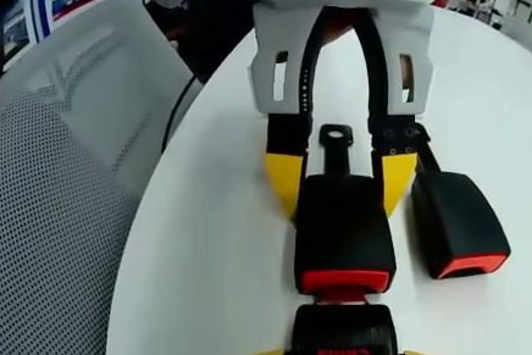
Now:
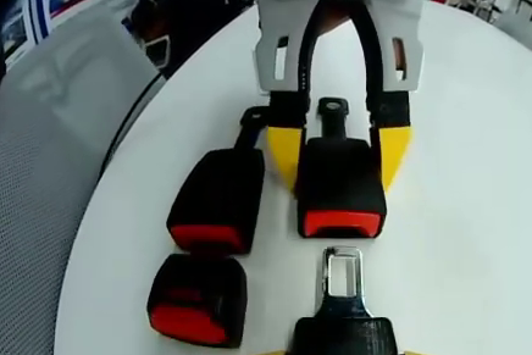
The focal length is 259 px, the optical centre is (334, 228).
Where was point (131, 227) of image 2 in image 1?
[205, 267]
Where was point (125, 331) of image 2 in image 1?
out of view
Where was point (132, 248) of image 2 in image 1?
[213, 294]
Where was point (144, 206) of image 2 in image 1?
[219, 241]
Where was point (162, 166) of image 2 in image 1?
[232, 190]
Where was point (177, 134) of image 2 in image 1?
[240, 151]
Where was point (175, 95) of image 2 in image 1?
[220, 103]
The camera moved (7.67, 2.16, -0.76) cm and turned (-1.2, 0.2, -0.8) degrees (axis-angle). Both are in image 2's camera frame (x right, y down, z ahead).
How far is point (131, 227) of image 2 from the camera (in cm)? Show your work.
Match in image 1: (205, 267)
Lens distortion: too large to triangulate
Depth by eye ≈ 15.8 cm
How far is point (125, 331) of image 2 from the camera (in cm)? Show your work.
Match in image 1: out of view, so can't triangulate
Depth by eye ≈ 11.9 cm
